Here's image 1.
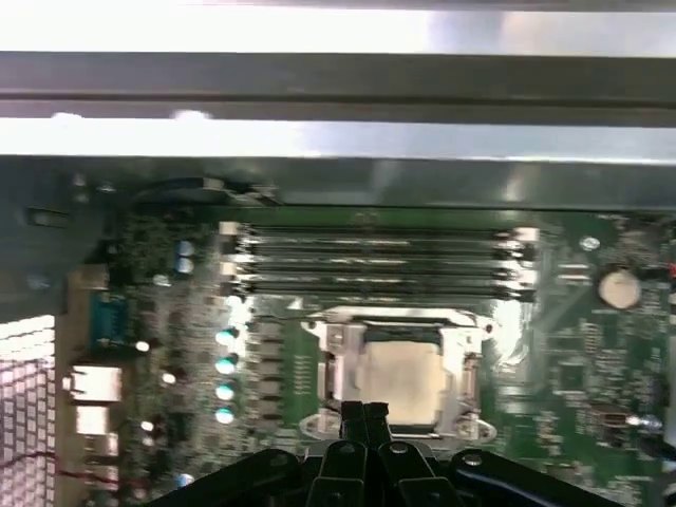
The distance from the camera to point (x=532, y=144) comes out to 7.4cm.
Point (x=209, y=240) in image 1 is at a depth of 22.6cm.
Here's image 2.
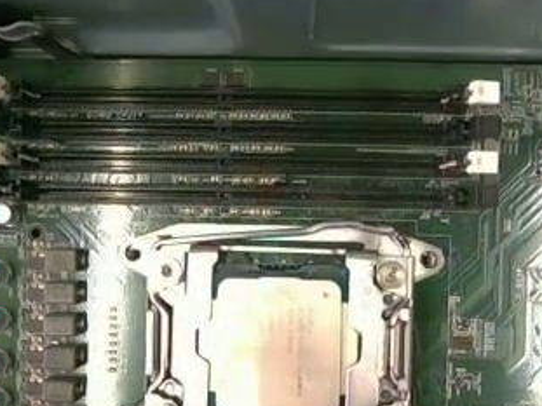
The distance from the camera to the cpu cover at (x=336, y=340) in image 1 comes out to 22.0cm.
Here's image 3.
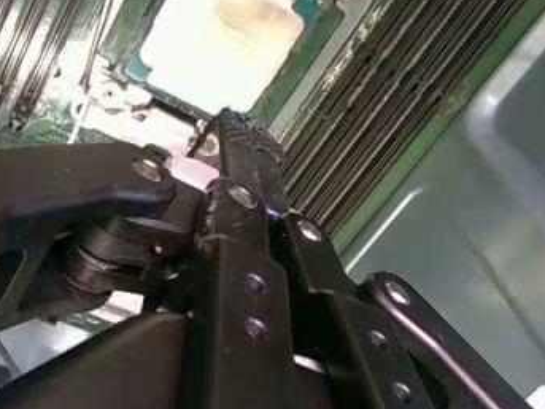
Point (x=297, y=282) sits 11.3cm from the camera.
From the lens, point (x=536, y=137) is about 20.7cm away.
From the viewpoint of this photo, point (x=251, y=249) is 10.2cm away.
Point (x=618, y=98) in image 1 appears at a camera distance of 7.3cm.
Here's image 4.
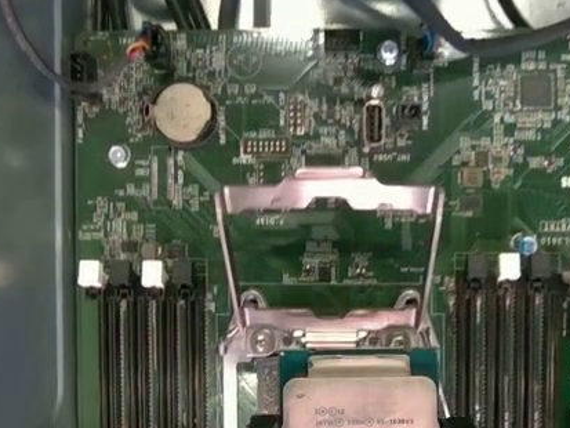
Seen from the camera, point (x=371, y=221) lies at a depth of 19.0cm.
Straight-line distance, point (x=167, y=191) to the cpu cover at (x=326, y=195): 5.6cm.
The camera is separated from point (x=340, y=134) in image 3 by 23.3cm.
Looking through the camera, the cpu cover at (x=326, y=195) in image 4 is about 18.9cm away.
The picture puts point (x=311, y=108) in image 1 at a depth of 7.5cm.
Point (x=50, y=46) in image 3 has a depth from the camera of 20.0cm.
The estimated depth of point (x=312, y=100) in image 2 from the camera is 22.1cm.
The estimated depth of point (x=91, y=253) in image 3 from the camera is 10.4cm.
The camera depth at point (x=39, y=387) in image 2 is 21.9cm.
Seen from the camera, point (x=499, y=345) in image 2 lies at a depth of 21.6cm.
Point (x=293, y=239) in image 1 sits 22.4cm from the camera.
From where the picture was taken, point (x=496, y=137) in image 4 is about 18.6cm away.
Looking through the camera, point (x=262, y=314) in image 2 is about 21.1cm away.
